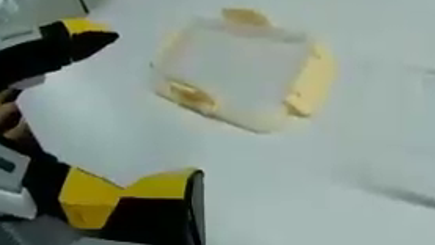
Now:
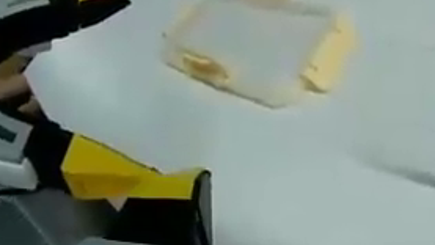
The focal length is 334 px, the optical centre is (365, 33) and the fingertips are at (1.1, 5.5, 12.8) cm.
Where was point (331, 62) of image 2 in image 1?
[313, 87]
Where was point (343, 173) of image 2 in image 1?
[330, 194]
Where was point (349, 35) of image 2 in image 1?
[329, 60]
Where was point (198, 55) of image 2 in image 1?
[185, 84]
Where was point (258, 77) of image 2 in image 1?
[243, 104]
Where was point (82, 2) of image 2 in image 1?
[73, 36]
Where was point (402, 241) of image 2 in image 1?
out of view
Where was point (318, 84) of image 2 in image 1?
[301, 109]
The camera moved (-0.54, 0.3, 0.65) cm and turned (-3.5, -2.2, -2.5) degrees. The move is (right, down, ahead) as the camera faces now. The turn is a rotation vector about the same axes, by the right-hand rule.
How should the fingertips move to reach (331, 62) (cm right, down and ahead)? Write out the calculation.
In image 1: (313, 87)
Lens distortion: small
Corrected for the turn = (313, 87) rotated by (3.5, 2.2, 2.5) degrees = (325, 64)
Parallax in x = 325 - 331 = -6 px, too small to triangulate
Depth by eye ≈ 25.8 cm
Right of the camera = (x - centre x) · depth / focal length = (331 - 365) · 25.8 / 334 = -2.6 cm
Down from the camera = (y - centre y) · depth / focal length = (62 - 33) · 25.8 / 334 = 2.2 cm
Offset = (right, down, depth) - fingertips = (-2.6, 2.2, 25.8) - (1.1, 5.5, 12.8) = (-3.7, -3.3, 13.0) cm
Between the fingers? no
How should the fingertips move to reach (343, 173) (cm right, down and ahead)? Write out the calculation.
In image 1: (330, 194)
Lens distortion: too large to triangulate
Depth by eye ≈ 19.8 cm
Right of the camera ≈ -1.4 cm
Down from the camera ≈ 8.9 cm
Offset = (right, down, depth) - fingertips = (-1.4, 8.9, 19.8) - (1.1, 5.5, 12.8) = (-2.5, 3.4, 7.0) cm
Between the fingers? no
